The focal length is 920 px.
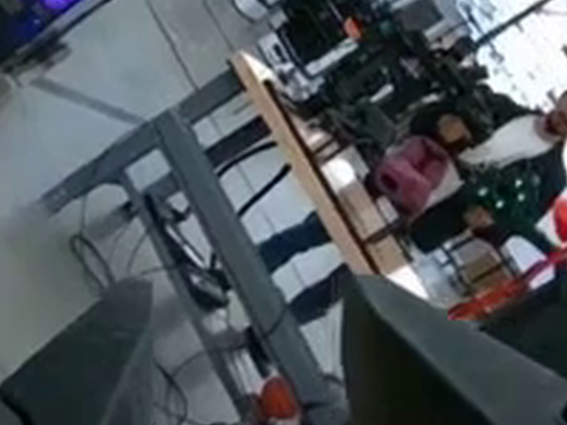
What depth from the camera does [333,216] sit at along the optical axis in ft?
8.724

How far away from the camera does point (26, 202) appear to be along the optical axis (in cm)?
284.7

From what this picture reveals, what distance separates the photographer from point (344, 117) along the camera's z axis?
9.813 feet

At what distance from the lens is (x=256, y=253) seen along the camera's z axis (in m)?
2.826

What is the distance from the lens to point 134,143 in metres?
2.917

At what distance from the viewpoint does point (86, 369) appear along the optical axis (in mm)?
77

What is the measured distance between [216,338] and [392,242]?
667mm

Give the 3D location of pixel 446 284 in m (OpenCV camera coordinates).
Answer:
(0.467, 0.209, 2.823)

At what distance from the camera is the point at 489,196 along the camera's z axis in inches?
109.72

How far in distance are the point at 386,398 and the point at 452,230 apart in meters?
2.786

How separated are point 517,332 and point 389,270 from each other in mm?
448

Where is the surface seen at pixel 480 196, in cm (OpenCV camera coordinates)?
(56.4, -5.1, 279.9)

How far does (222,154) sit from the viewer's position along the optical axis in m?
3.205

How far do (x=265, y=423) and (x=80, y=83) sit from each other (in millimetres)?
1704

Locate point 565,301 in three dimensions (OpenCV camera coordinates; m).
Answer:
(0.813, 0.257, 2.851)

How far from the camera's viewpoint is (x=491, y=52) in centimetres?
351.1

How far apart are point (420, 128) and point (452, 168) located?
0.194m

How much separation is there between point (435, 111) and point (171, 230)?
36.92 inches
